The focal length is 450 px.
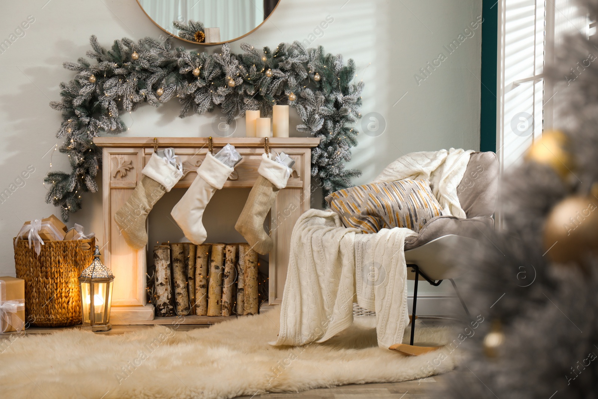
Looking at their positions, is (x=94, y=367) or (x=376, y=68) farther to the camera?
(x=376, y=68)

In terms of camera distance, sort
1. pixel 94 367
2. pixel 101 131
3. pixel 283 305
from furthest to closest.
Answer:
pixel 101 131, pixel 283 305, pixel 94 367

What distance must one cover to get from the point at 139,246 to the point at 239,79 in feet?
3.62

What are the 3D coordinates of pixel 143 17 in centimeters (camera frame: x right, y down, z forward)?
(-95, -111, 274)

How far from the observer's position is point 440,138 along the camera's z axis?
290 centimetres

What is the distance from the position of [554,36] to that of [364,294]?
1538 millimetres

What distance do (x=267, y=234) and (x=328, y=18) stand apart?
1424mm

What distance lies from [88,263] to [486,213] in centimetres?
202

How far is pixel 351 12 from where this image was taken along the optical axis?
2.85 meters

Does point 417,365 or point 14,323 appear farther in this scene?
point 14,323

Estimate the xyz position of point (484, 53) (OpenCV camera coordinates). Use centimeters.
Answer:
(116, -91, 281)

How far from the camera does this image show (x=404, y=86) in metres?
2.88

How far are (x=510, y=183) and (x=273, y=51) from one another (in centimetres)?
256

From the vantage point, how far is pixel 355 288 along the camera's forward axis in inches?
70.3

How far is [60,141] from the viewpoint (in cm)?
270

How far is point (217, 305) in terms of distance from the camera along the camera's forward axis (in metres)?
2.52

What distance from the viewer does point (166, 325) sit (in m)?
2.40

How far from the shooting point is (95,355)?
1.73 meters

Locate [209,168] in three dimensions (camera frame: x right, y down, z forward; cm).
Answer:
(-47, -16, 236)

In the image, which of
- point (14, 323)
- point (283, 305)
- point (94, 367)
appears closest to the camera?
point (94, 367)

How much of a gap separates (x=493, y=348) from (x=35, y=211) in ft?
9.62

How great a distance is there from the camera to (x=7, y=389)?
1358 mm

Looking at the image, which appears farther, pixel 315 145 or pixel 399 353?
pixel 315 145
